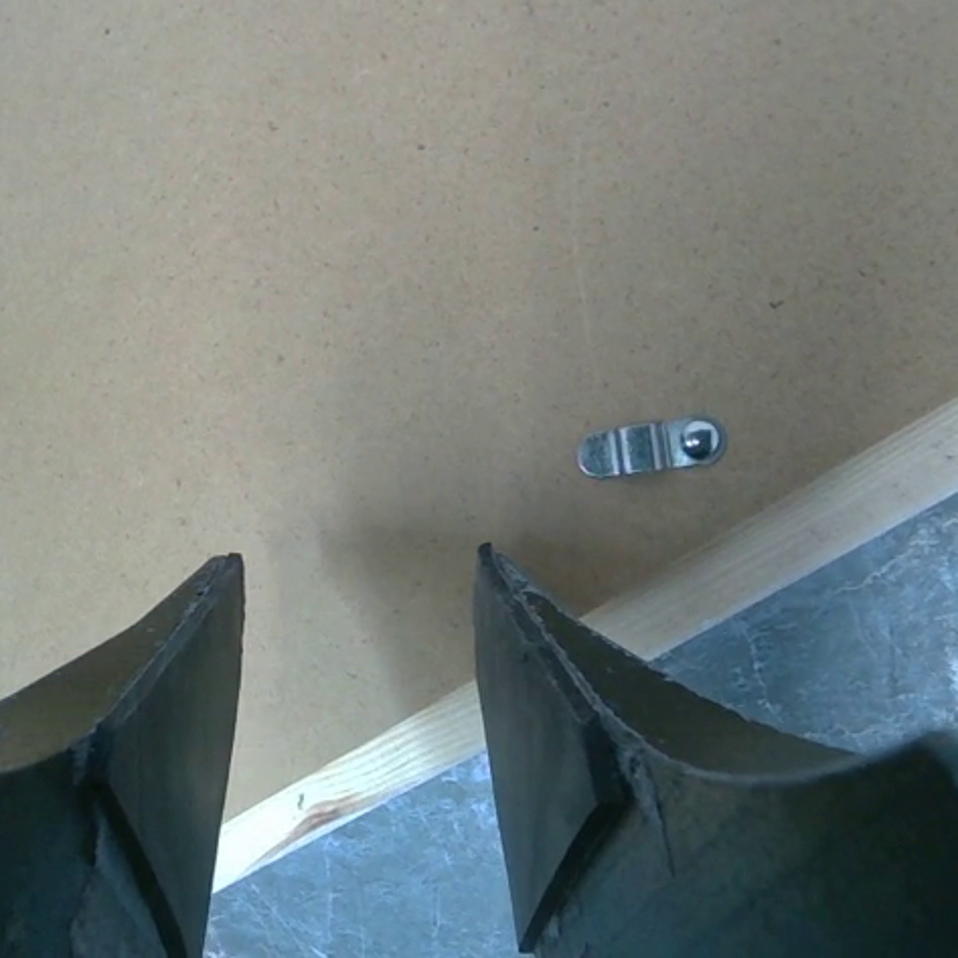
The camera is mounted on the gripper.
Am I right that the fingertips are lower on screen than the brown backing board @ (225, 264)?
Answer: yes
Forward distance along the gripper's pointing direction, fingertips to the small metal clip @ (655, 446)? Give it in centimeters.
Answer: 1.4
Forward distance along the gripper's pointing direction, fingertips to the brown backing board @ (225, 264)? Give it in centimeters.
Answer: 7.3
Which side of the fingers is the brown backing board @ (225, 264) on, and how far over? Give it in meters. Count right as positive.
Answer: -0.029
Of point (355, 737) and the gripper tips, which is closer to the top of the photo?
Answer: the gripper tips
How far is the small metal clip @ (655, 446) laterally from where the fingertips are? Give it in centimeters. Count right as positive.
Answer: +4.9
